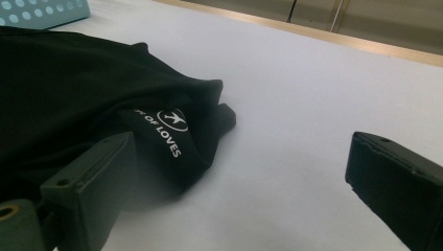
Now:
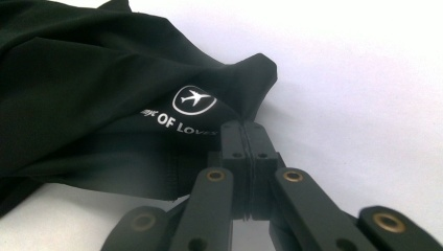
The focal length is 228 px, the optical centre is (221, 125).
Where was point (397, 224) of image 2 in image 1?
on the gripper
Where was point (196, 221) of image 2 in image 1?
on the gripper
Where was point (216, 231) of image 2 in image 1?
on the gripper
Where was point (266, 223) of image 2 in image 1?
out of view
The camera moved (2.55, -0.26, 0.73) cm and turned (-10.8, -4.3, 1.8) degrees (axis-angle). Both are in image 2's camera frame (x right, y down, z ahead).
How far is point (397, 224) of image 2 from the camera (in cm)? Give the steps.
Match in image 1: it moves with the camera, so can't triangulate
Depth by eye ≈ 5.4 cm
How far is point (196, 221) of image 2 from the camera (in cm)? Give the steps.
Match in image 1: it moves with the camera, so can't triangulate
Depth by eye ≈ 5.3 cm
